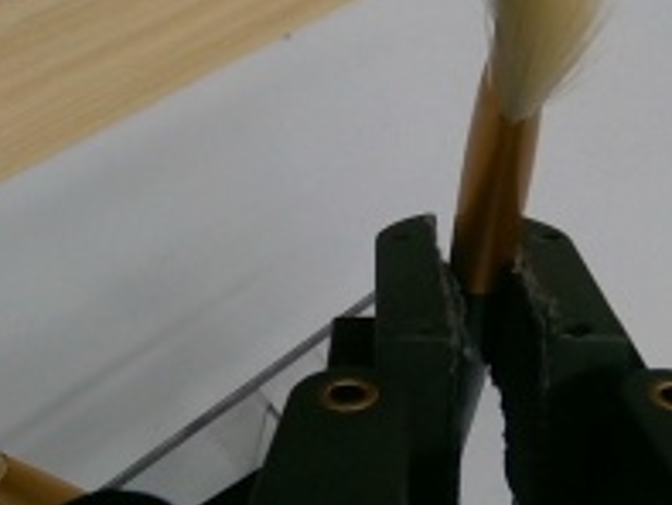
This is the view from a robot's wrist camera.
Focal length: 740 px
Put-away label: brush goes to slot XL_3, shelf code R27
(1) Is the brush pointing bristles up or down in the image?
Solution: The brush is pointing bristles up.
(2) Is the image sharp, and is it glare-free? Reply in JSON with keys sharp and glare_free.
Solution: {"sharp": false, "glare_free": true}
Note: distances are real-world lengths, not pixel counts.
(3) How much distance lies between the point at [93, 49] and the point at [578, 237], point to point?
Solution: 219mm
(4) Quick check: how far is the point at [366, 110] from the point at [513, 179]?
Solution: 222mm
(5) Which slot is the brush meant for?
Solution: The brush is meant for slot XL_3.
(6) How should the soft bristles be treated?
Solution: Avoid crushing or bending them.
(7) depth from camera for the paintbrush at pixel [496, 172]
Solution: 87mm
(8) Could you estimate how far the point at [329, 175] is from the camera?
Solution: 287mm
